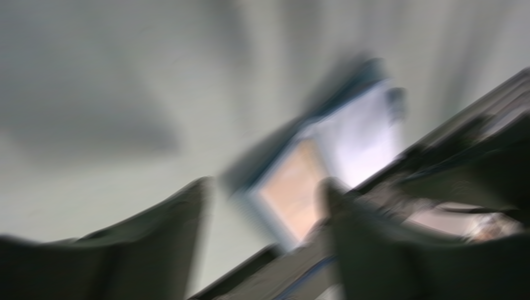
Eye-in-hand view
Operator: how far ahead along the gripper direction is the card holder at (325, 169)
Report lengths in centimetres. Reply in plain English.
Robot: The card holder at (325, 169): 4.9 cm.
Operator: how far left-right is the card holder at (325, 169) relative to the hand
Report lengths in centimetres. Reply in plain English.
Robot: Roughly 4.9 cm to the right for the card holder at (325, 169).
